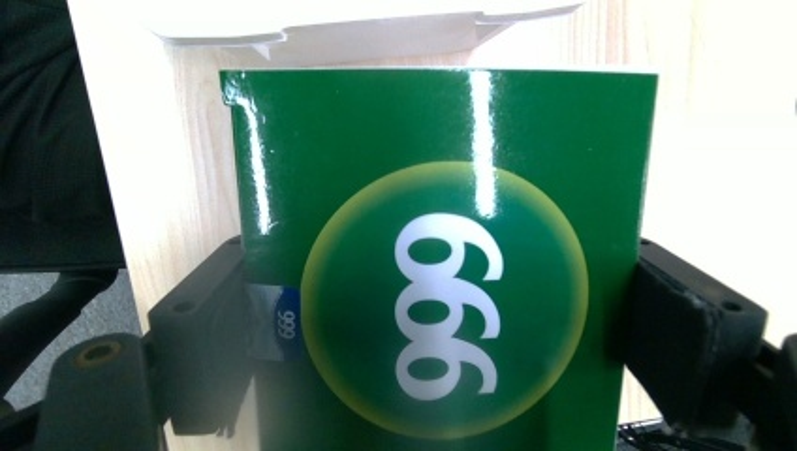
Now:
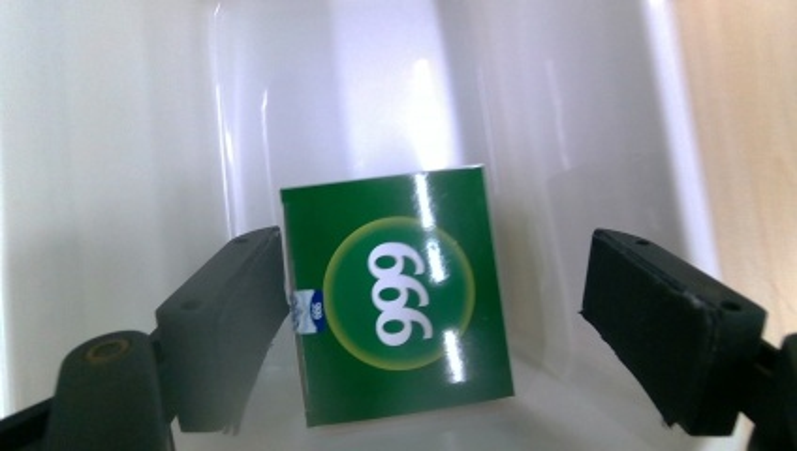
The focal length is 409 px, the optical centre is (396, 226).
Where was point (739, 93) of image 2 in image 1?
out of view
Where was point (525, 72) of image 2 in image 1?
out of view
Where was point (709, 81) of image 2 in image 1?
out of view
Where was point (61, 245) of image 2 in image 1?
out of view
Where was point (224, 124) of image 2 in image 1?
out of view
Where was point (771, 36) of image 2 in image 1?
out of view
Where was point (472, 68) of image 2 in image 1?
out of view
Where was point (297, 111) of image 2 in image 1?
out of view
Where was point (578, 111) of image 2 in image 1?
out of view
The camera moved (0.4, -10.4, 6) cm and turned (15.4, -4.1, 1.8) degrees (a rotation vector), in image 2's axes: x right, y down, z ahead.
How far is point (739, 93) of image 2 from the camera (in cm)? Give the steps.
Match in image 1: out of view, so can't triangulate
Estimated depth ~ 23.7 cm
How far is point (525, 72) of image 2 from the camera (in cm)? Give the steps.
Match in image 1: out of view, so can't triangulate
Estimated depth ~ 23.2 cm
